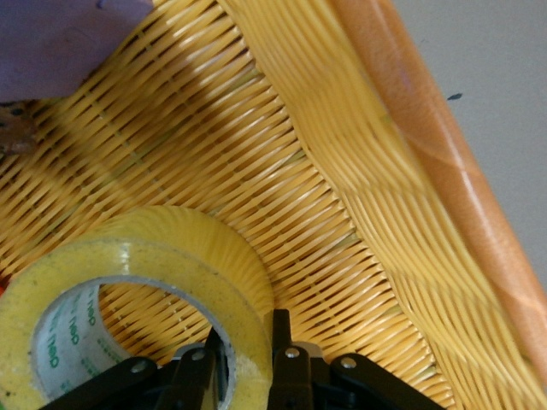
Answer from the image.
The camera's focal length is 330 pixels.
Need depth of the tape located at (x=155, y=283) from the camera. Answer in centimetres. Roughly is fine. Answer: Estimated at 11cm.
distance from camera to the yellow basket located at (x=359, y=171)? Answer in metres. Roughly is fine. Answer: Close to 0.12m.
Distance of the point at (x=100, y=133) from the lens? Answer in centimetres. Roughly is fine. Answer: 16cm or so.
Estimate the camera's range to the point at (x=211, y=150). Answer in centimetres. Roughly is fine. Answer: Around 15cm.
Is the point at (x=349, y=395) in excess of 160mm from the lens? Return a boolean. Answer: false
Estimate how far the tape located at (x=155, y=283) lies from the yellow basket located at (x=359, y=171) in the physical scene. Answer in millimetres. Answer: Looks like 81mm.
